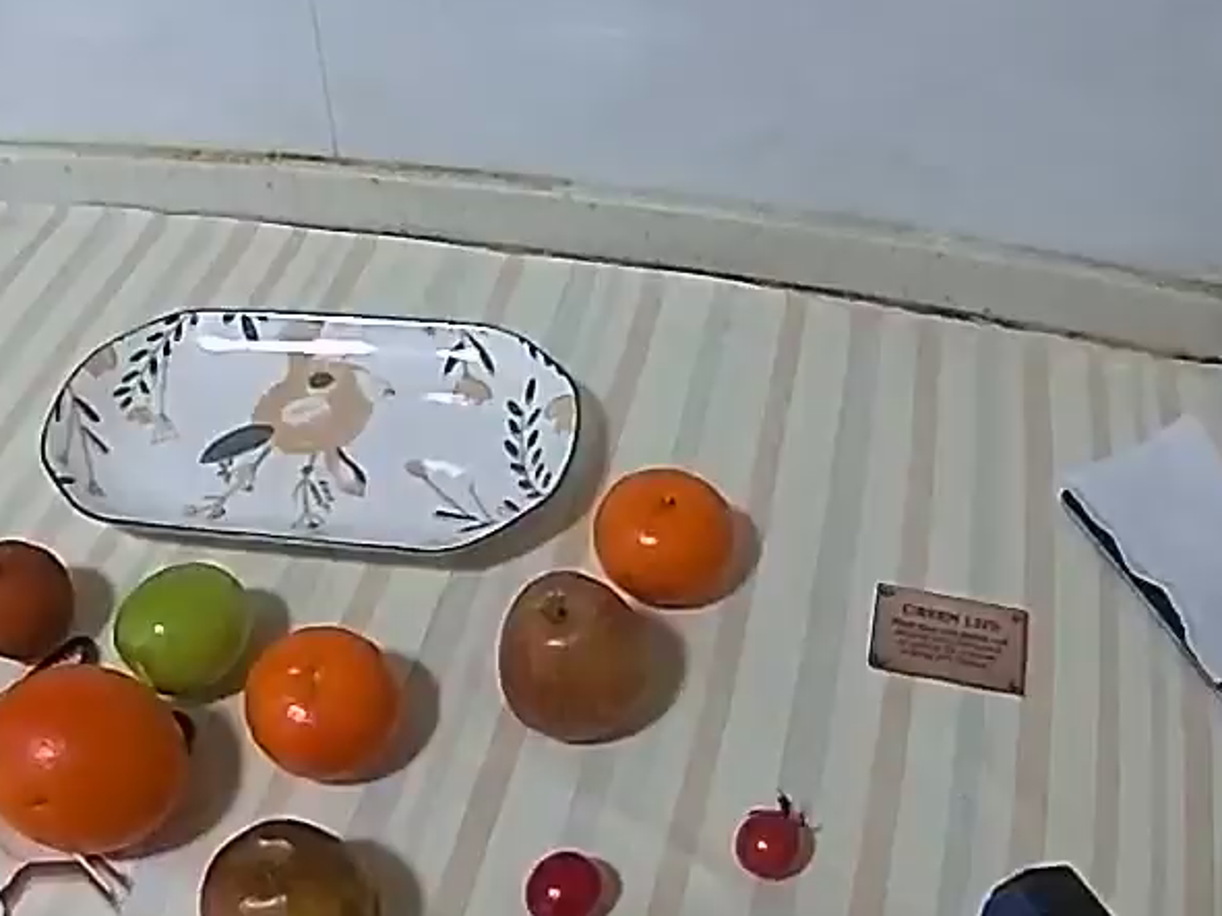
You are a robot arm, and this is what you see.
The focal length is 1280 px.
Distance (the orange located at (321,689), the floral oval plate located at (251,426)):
206 mm
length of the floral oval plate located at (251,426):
281 mm
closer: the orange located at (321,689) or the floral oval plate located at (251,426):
the orange
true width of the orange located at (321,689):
64 mm
